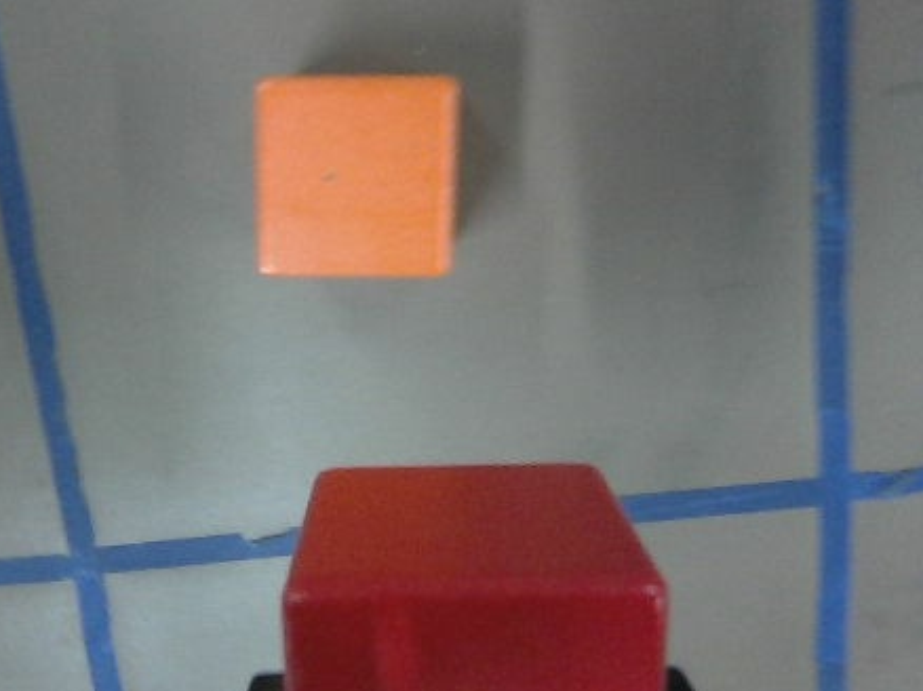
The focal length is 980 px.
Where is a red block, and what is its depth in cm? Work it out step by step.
Location: (475, 609)
Edge pixels: (287, 669), (662, 669)
Size in the image = 662 - 287 = 375 px
True size ≈ 5.1 cm
Distance = focal length × true size / size in the image = 980 × 5.1 / 375 = 13.3 cm
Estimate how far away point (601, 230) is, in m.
0.291
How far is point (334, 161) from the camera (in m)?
0.243
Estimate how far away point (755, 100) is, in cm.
27.9
